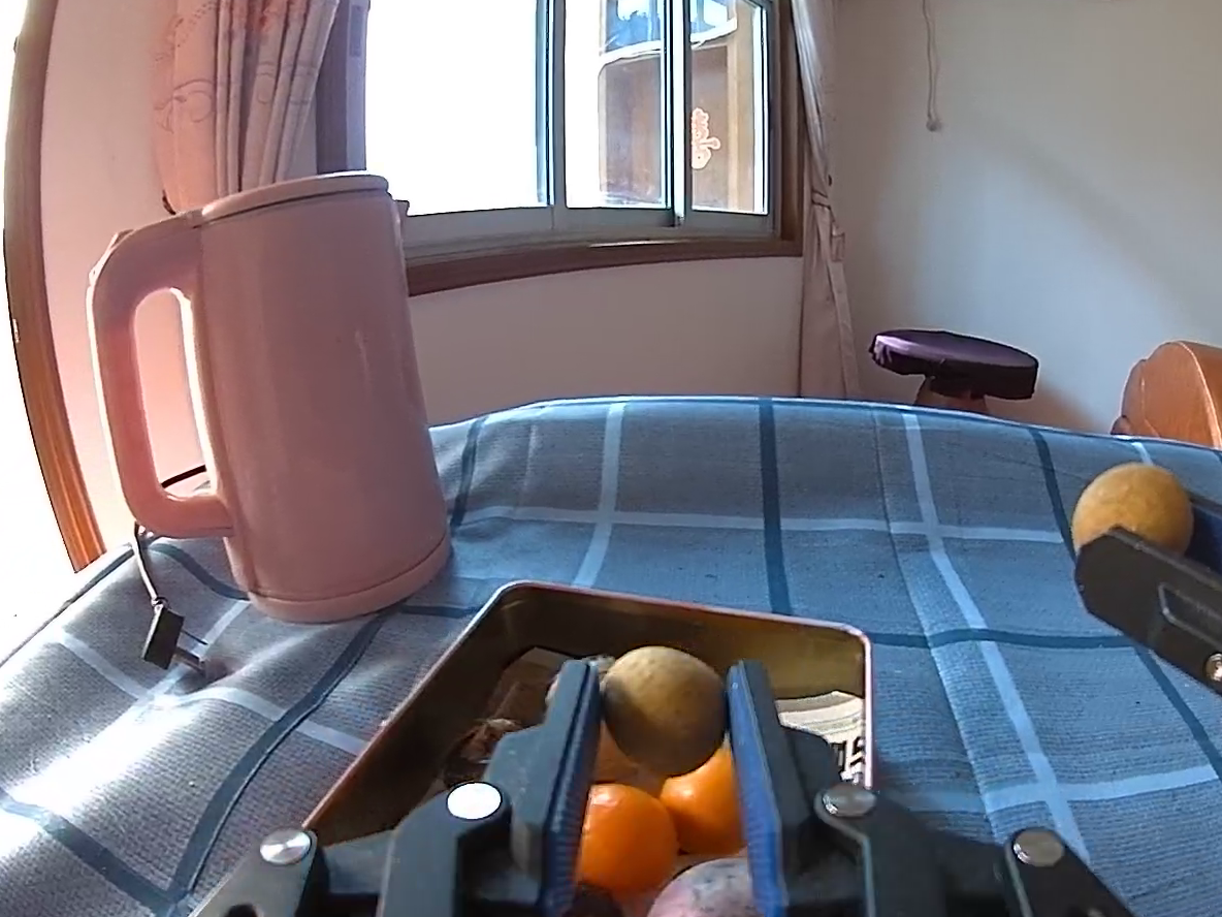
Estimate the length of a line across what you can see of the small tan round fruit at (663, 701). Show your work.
Real span ≈ 2.5 cm
Edge pixels: (663, 646), (663, 776)
Span in pixels = 776 - 646 = 130 px
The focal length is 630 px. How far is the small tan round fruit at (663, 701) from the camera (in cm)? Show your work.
Distance from the camera = focal length × real span / span in pixels = 630 × 2.5 / 130 = 12.1 cm
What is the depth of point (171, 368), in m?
0.736
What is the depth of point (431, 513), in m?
0.350
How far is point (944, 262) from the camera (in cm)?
220.5
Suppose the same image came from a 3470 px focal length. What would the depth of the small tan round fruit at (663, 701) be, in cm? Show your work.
Distance from the camera = focal length × real span / span in pixels = 3470 × 2.5 / 130 = 66.7 cm
